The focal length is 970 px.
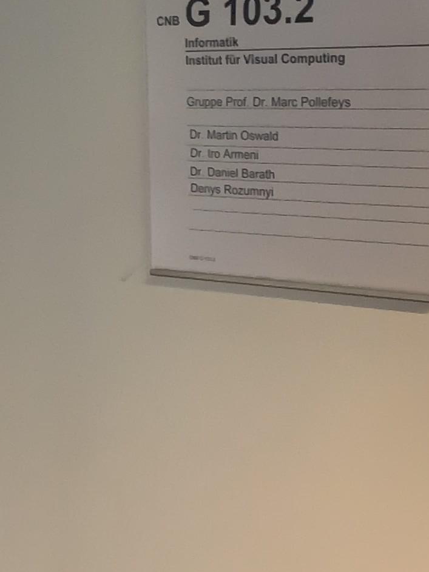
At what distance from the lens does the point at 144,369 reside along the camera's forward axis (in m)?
0.73

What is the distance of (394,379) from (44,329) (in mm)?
283

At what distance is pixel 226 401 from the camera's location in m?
0.70

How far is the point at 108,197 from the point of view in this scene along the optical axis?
0.71 meters

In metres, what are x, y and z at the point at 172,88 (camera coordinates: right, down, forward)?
(-0.03, -0.14, 0.67)

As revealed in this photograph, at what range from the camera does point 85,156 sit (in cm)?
72

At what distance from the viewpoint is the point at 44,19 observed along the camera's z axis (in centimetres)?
71

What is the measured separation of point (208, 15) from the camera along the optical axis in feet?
2.12

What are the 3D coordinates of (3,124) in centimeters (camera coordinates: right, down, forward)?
(-16, -12, 75)

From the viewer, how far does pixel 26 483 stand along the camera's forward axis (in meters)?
0.80

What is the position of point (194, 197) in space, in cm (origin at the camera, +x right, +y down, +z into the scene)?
(-1, -6, 68)

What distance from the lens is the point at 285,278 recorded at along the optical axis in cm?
66

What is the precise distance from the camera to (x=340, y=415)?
0.66 metres
